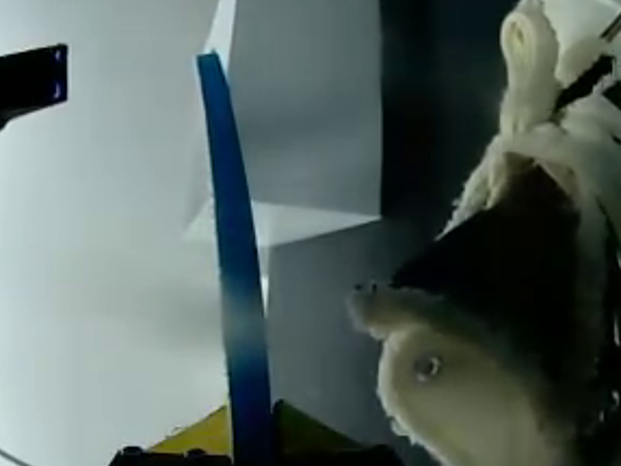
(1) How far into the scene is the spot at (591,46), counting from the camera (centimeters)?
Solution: 12.1
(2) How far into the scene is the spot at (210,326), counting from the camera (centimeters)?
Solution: 151.8
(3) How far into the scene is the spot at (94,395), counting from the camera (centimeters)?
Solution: 135.4
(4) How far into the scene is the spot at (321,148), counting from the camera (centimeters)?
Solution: 37.3
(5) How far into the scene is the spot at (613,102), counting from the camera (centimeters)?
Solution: 10.8
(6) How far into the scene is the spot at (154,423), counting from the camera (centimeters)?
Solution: 141.7
